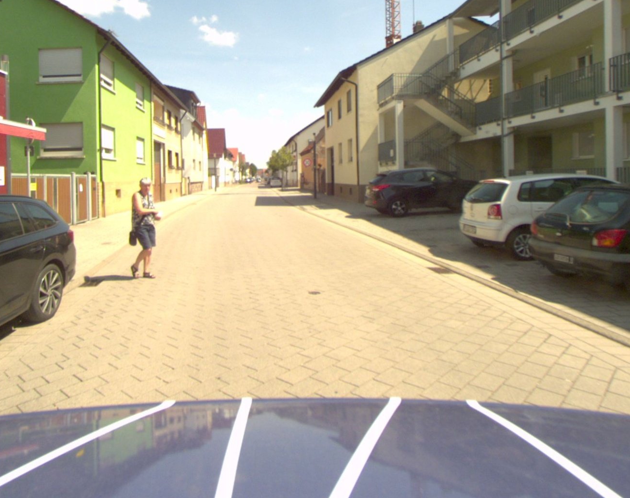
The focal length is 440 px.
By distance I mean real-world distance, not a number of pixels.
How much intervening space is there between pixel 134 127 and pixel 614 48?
18.7 m

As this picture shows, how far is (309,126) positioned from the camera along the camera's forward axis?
57.0 metres

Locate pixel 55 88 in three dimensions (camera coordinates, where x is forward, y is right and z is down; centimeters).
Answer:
(1475, -990, -600)

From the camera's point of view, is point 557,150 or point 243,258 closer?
point 243,258

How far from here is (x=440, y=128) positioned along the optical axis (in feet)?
76.8

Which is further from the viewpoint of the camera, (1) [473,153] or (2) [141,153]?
(1) [473,153]

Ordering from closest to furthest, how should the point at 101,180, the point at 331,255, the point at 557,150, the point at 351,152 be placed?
the point at 331,255, the point at 101,180, the point at 557,150, the point at 351,152

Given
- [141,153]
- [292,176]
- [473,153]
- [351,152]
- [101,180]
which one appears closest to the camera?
[101,180]

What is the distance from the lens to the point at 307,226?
15.5 m

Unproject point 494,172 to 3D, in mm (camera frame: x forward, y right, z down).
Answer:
(24034, 9061, -4049)

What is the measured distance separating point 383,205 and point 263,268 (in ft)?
26.4

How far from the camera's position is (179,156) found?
1296 inches

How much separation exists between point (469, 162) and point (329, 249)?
15.7 m

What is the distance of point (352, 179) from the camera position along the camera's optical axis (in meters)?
25.6

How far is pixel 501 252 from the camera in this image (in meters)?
8.19

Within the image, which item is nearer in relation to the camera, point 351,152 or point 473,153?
point 473,153

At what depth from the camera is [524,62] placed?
1870 cm

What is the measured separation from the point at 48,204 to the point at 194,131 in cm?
2946

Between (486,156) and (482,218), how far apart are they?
55.7 ft

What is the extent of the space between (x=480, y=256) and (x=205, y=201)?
22546 mm

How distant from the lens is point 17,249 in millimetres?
4291

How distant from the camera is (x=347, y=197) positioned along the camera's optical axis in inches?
1066

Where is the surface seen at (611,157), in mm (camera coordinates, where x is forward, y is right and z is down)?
(13417, 8103, -2648)
